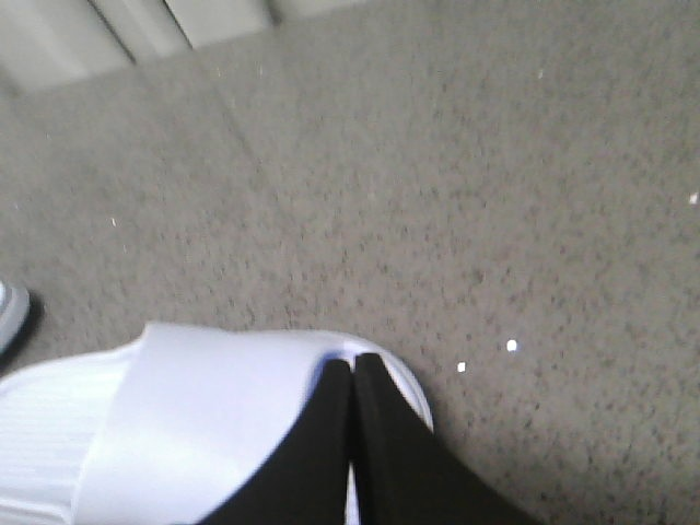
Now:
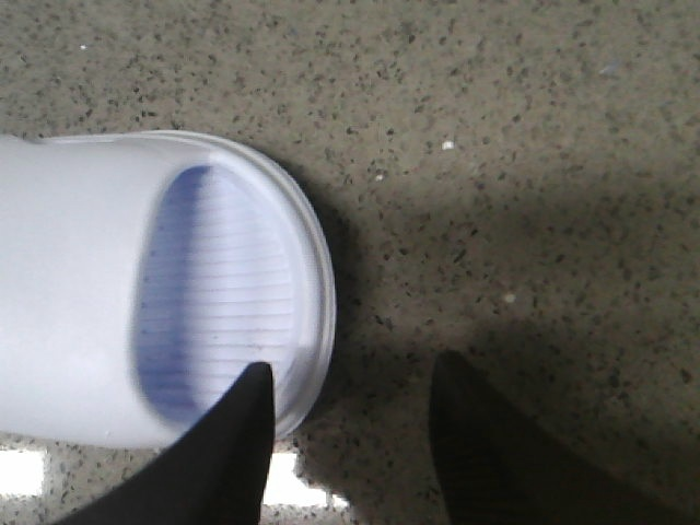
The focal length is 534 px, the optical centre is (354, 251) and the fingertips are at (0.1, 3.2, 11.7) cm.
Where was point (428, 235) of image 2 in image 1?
[501, 408]
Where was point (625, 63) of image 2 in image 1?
[635, 296]
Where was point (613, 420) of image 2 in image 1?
out of view
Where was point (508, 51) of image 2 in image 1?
[549, 287]
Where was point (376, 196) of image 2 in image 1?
[460, 380]
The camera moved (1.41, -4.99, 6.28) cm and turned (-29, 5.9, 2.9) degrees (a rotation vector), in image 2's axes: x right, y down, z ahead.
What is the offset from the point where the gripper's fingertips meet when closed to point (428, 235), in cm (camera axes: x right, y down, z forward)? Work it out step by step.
In image 1: (501, 408)
Lens distortion: small
Corrected for the turn = (501, 408) rotated by (29, -5.9, -2.9) degrees = (441, 125)
Disparity in y = 125 − 235 = -110 px
Pixels from centre = 125 − 251 = -126 px
Depth = (focal length × move down − pixels from centre × move ahead) ÷ disparity = (534 × (-4.99) − (-126) × 6.28) ÷ (-110) = (-2664.66 − (-791.28)) ÷ (-110) = -1873.38 ÷ (-110) = 17.0 cm
Right of the camera = (x − centre x) × depth ÷ focal length = (428 − 354) × 17.0 ÷ 534 = 2.4 cm
Down from the camera = (y − centre y) × depth ÷ focal length = (235 − 251) × 17.0 ÷ 534 = -0.5 cm
Offset = (right, down, depth) − fingertips = (2.4, -0.5, 17.0) − (0.1, 3.2, 11.7) = (2.3, -3.7, 5.3) cm
Would closing now pinch that exact spot? no
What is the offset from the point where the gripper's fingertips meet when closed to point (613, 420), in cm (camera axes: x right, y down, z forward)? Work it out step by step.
In image 1: out of view, so can't triangulate
Depth by eye ≈ 14.5 cm
Right of the camera ≈ 6.9 cm
Down from the camera ≈ 4.5 cm
Offset = (right, down, depth) − fingertips = (6.9, 4.5, 14.5) − (0.1, 3.2, 11.7) = (6.8, 1.3, 2.8) cm
Would closing now pinch that exact spot? no
